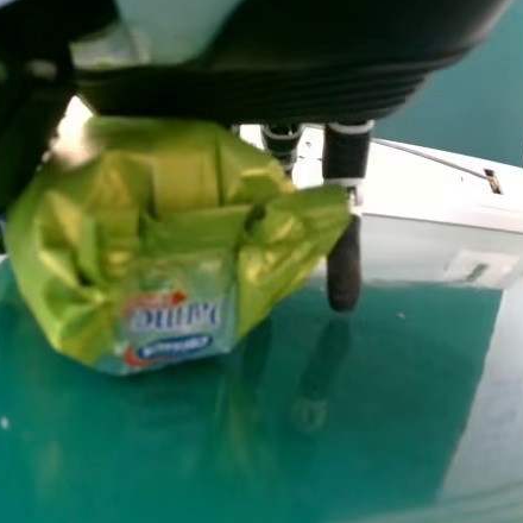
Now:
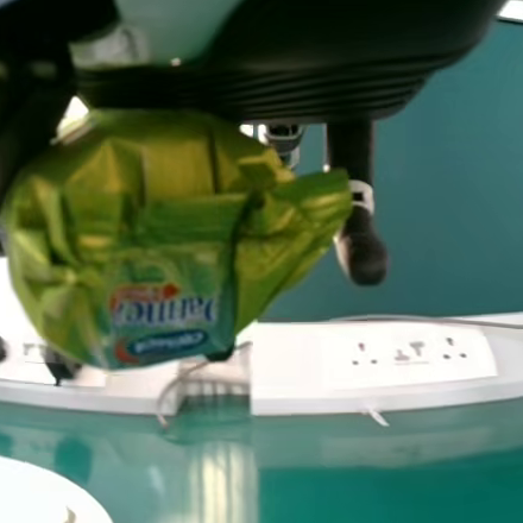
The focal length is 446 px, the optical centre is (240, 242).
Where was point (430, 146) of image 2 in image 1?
out of view
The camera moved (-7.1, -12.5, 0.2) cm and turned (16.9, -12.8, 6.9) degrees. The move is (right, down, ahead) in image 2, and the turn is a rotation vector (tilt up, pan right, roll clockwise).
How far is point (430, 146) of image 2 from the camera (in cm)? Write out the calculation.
Same point in image 1: out of view, so can't triangulate
Estimated depth ≈ 61.6 cm
